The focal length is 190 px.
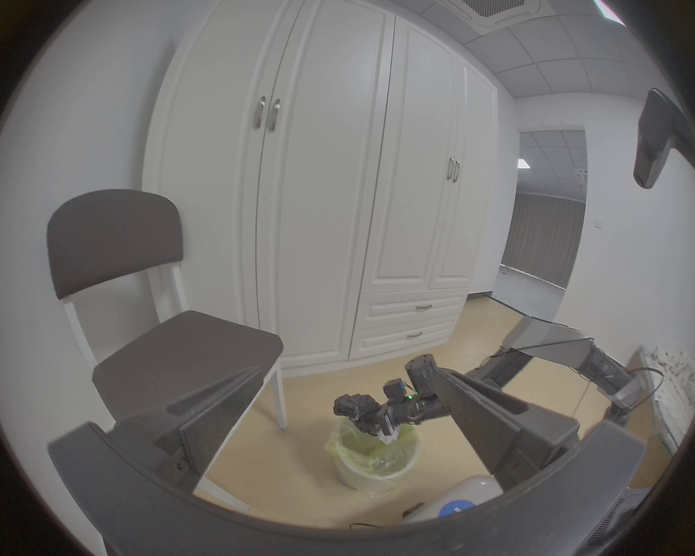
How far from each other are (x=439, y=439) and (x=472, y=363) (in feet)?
2.106

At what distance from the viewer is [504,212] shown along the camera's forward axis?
1830mm

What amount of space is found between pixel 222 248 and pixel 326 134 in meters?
0.497

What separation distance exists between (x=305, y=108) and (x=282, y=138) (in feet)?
0.417

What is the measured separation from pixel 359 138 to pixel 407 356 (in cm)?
113.7

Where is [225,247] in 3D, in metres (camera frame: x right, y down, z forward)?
(-0.384, -0.102, 0.527)

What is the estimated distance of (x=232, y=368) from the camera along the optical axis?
1.079 ft

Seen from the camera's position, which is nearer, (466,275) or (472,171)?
(472,171)

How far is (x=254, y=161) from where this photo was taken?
0.473 metres

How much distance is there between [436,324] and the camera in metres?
1.068

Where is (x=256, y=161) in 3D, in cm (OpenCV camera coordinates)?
(-27.1, -35.3, 47.5)

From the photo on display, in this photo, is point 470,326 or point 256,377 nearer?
point 256,377

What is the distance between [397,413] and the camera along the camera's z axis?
0.327 metres

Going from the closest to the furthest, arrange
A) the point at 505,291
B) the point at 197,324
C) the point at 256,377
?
the point at 256,377 → the point at 197,324 → the point at 505,291

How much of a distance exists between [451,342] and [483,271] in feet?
4.350

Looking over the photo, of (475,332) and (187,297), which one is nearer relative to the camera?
(187,297)

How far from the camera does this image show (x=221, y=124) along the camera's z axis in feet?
1.279

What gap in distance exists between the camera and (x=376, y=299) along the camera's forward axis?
0.820 metres

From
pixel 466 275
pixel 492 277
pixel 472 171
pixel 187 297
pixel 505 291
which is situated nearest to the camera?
pixel 187 297

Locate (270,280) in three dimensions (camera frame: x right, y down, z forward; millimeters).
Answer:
(-264, 3, 622)

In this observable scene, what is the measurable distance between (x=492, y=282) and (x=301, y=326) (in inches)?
105.51

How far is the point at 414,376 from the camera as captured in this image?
1.084 feet

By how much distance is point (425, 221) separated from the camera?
30.42 inches
